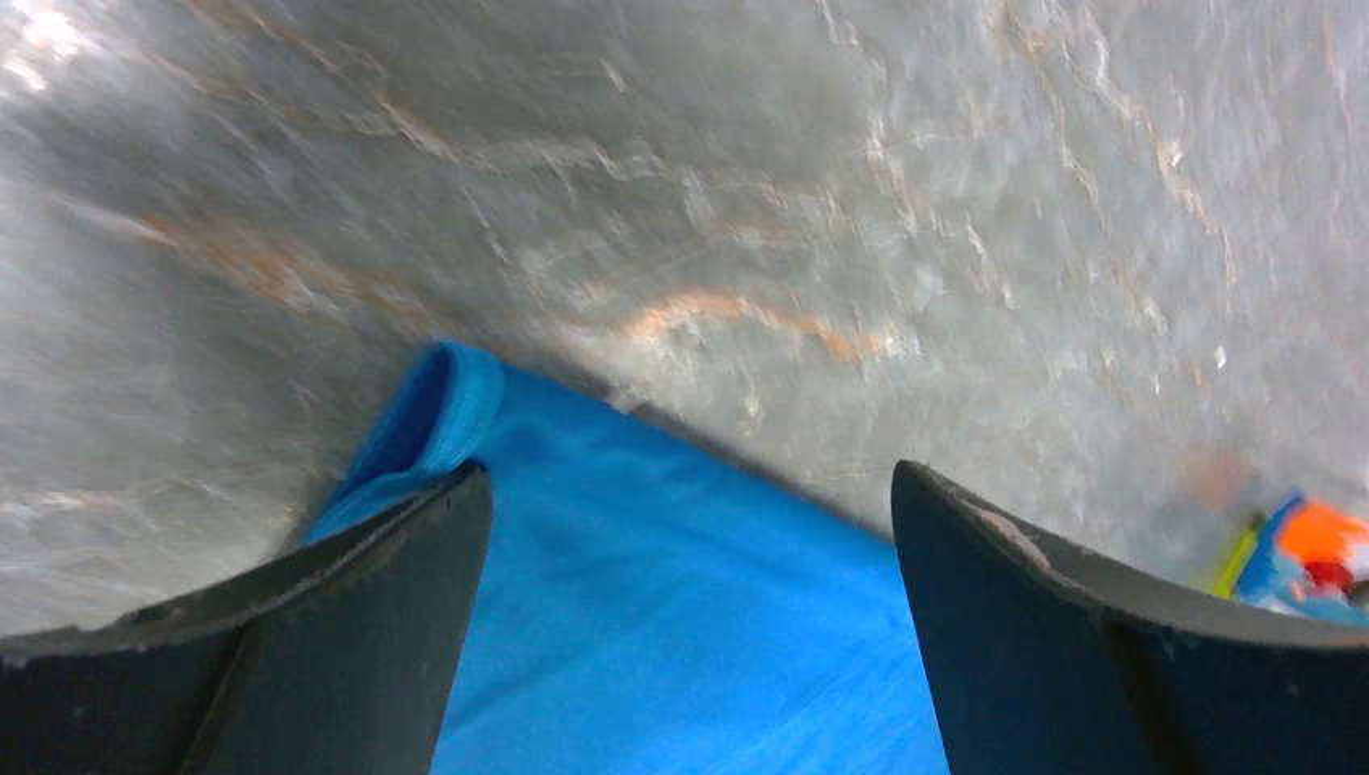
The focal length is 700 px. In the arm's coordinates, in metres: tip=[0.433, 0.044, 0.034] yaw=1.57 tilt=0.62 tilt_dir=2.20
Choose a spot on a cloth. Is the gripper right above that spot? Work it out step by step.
Cloth: at (691, 641)
Spot straight below the gripper: (639, 427)
Offset right in the picture ≈ 0.016 m
Offset up in the picture ≈ -0.089 m
Picture right, in the arm's axes = (cos(yaw), sin(yaw)) = (cos(1.57), sin(1.57)) = (0.001, 1.000)
Picture up, in the arm's axes = (-sin(yaw), cos(yaw)) = (-1.000, 0.001)
Move = offset right * picture right + offset up * picture up = 0.016 * (0.001, 1.000) + (-0.089) * (-1.000, 0.001) = (0.089, 0.016) m
Goal = tip + move = (0.433, 0.044) + (0.089, 0.016) = (0.522, 0.060) m
Length of the move = sqrt(0.089^2 + 0.016^2) = 0.090 m
Lined up (within 0.02 m)? 0.090 >= 0.02, so no
